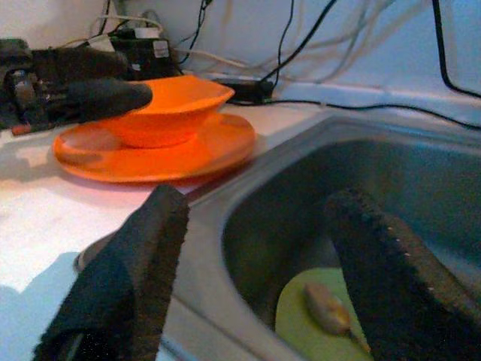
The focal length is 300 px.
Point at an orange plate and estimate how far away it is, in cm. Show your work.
Location: (89, 152)
Edge pixels: (55, 156), (254, 142)
Span in pixels = sqrt((254 - 55)^2 + (156 - 142)^2) = 199 px
True span: about 21.0 cm
Distance from the camera = focal length * true span / span in pixels = 300 * 21.0 / 199 = 31.7 cm
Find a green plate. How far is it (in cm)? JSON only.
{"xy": [296, 326], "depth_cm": 32.1}
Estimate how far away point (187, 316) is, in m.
0.15
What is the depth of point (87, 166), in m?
0.30
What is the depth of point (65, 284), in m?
0.18
